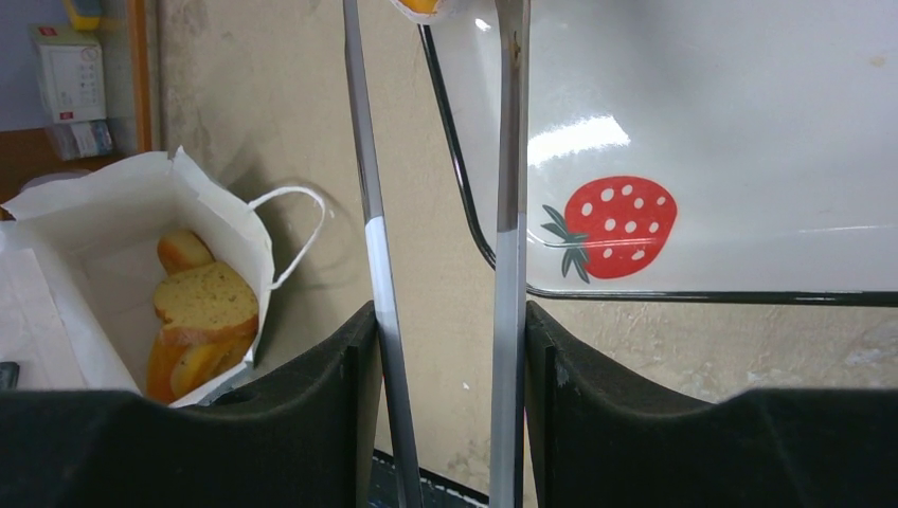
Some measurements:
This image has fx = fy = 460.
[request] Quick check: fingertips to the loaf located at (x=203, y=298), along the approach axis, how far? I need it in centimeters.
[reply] ~17.8 centimeters
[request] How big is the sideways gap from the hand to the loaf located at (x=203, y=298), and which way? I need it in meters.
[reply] Left by 0.257 meters
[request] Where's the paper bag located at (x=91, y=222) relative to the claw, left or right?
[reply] Left
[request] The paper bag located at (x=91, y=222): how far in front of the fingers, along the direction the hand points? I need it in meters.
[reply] ~0.192 meters
